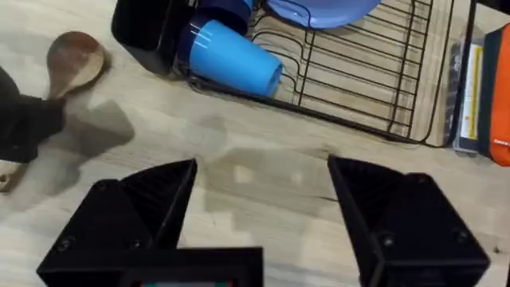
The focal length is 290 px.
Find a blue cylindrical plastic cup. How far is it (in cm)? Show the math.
Position in the image: (221, 57)
Edge pixels: (181, 34), (277, 82)
Apparent span = √((277 - 181)² + (82 - 34)²) = 107 px
Physical span ≈ 13.1 cm
Depth = focal length · physical span / apparent span = 290 · 13.1 / 107 = 35.5 cm
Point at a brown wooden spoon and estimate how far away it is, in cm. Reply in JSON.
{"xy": [75, 57], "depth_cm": 41.6}
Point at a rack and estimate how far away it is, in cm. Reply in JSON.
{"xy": [363, 80], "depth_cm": 48.2}
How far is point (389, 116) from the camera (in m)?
0.483
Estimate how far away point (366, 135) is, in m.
0.474
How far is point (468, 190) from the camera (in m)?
0.493
